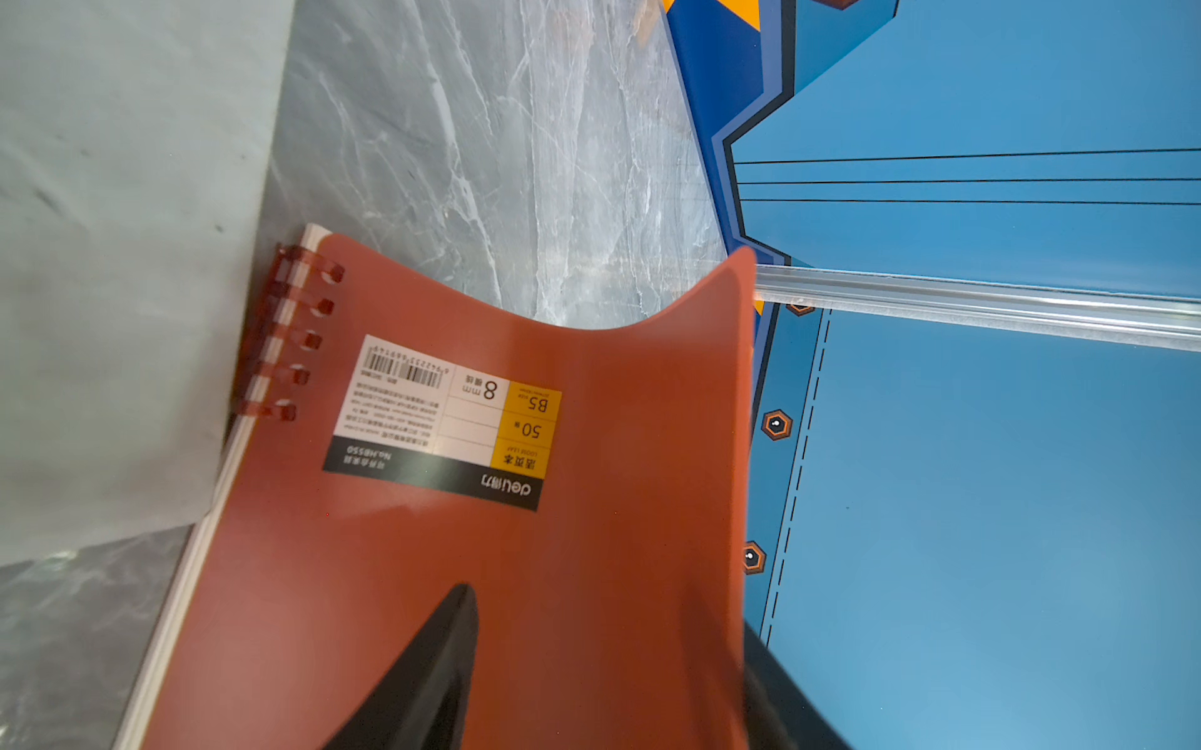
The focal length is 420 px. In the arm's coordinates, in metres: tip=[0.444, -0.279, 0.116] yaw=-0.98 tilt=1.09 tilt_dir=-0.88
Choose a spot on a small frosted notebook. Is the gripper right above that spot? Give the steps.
Small frosted notebook: pixel (485, 475)
Going straight down, the gripper lands at: (367, 500)
Gap right in the picture ~ 0.027 m
Gap up in the picture ~ -0.001 m
Picture right, in the arm's axes = (cos(yaw), sin(yaw)) = (cos(-0.98), sin(-0.98)) = (0.557, -0.830)
Picture up, in the arm's axes = (-sin(yaw), cos(yaw)) = (0.830, 0.557)
Move = gap right * picture right + gap up * picture up = 0.027 * (0.557, -0.830) + (-0.001) * (0.830, 0.557) = (0.014, -0.023) m
New position = tip + move = (0.444, -0.279) + (0.014, -0.023) = (0.458, -0.302) m
Distance to move = sqrt(0.014**2 + (-0.023)**2) = 0.027 m
Lined up (within 0.02 m)? 0.027 >= 0.02, so no
